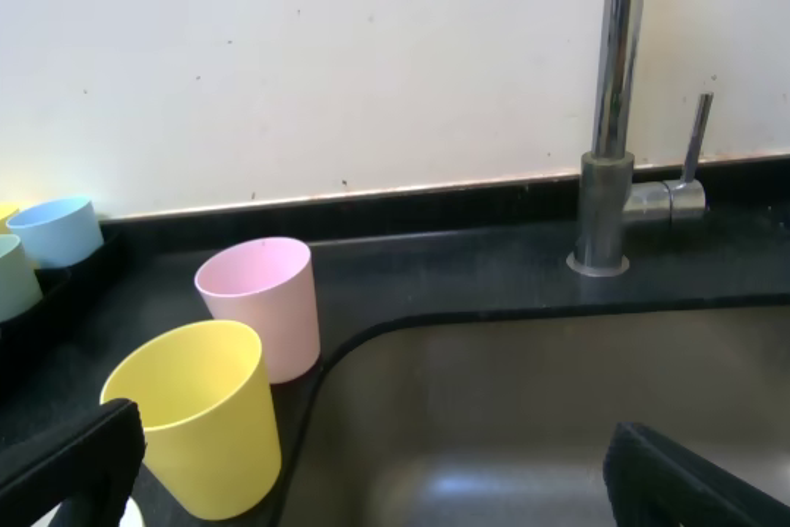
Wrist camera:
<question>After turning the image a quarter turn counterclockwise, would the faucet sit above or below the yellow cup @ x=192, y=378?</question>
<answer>above</answer>
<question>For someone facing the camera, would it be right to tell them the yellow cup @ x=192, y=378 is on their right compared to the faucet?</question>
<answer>yes</answer>
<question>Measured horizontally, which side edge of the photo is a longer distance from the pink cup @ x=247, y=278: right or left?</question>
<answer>right</answer>
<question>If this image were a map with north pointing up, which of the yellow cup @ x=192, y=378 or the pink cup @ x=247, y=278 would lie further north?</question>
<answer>the pink cup</answer>
